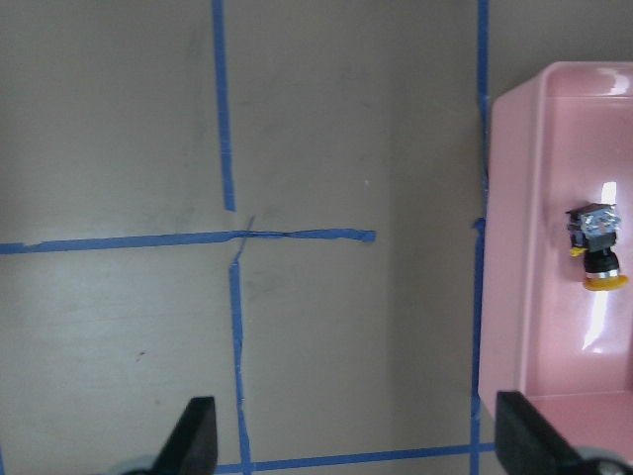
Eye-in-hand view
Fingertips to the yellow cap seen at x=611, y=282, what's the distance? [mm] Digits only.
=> 368
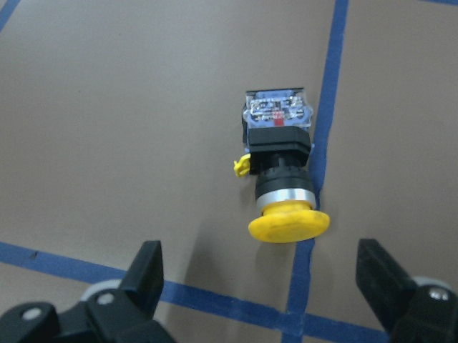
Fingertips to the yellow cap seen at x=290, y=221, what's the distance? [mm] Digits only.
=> 23
